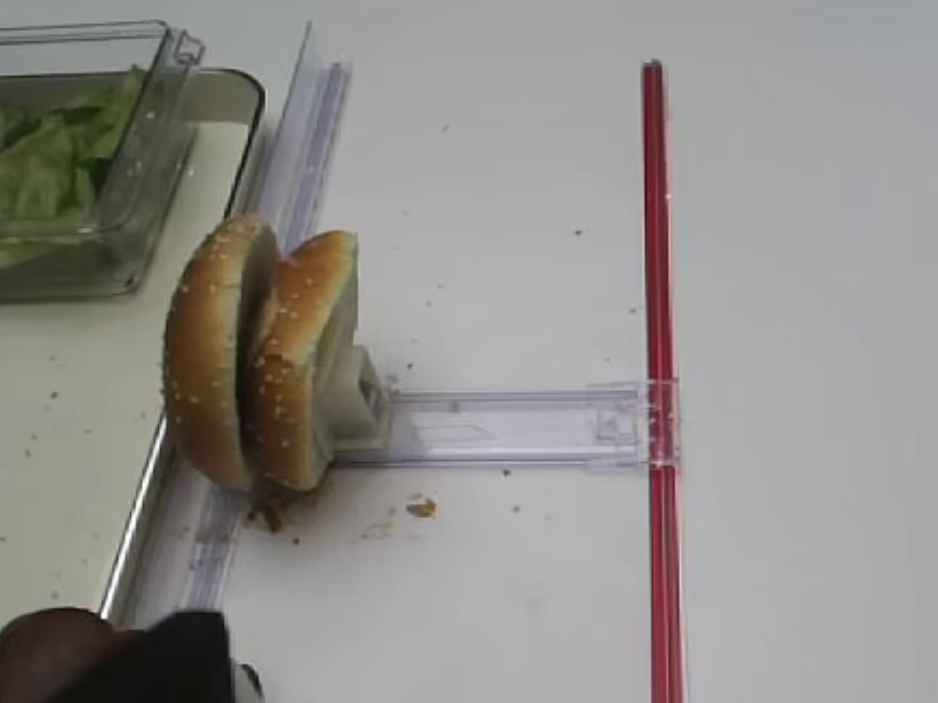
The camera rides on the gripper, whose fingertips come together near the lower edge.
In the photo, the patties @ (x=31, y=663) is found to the left of the gripper.
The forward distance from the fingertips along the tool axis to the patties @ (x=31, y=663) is 14.5 centimeters.
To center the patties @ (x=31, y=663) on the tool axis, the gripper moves 15.3 centimeters to the left and 9.8 centimeters down.
